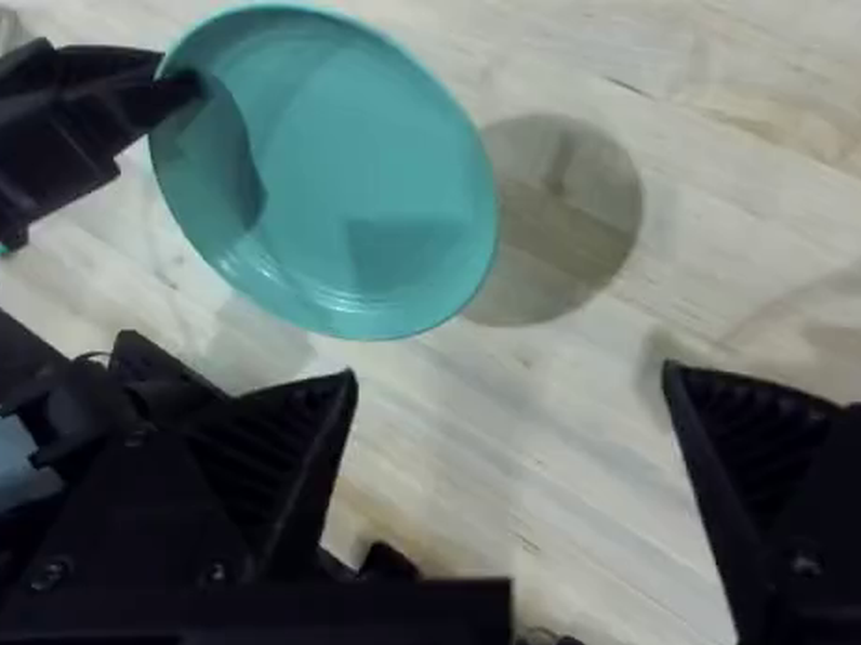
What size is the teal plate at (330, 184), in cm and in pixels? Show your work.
Actual size ≈ 17.0 cm
Opposite edges: (187, 36), (460, 310)
Size in pixels = sqrt((460 - 187)^2 + (310 - 36)^2) = 387 px
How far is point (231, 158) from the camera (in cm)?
34.5
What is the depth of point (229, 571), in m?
0.120
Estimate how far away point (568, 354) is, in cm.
50.2
